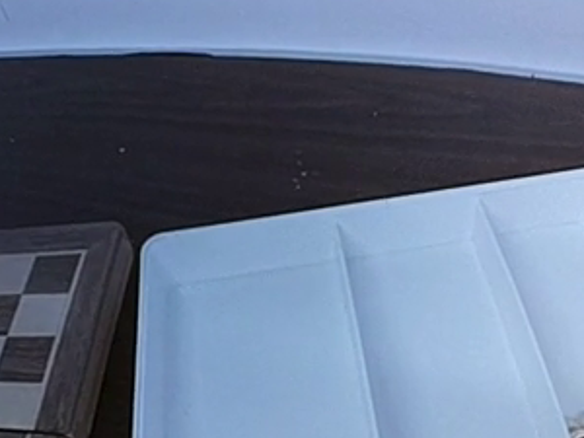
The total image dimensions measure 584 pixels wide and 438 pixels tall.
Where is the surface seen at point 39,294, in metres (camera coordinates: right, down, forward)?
(-0.143, 0.043, 0.355)

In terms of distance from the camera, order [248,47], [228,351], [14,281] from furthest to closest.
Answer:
[248,47]
[14,281]
[228,351]

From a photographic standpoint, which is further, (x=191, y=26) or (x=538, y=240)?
(x=191, y=26)

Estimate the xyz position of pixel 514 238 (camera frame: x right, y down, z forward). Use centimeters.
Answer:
(13.0, 1.1, 37.0)

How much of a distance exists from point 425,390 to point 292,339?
0.075 m

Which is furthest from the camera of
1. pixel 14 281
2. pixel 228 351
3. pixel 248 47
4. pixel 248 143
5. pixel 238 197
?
pixel 248 47

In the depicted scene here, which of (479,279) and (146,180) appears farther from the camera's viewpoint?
(146,180)

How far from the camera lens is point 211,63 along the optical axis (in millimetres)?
560

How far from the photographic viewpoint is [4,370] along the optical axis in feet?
1.045

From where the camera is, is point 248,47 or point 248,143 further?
point 248,47

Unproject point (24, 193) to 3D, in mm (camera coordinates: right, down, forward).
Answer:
(-198, -20, 464)

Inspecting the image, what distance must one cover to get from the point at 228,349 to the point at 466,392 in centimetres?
12.4

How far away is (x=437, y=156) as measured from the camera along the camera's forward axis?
437mm

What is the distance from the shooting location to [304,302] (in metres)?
0.359

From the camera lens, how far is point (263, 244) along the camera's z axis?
0.366 m

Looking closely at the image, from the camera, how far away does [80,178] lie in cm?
46.7

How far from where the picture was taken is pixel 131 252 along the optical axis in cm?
40.0

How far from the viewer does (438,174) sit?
0.426 metres

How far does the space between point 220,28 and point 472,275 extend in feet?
1.134

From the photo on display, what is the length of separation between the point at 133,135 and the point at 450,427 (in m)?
0.324

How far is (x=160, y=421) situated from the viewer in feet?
1.006

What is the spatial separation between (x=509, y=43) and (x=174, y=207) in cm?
30.3

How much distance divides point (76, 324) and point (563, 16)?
0.423 m
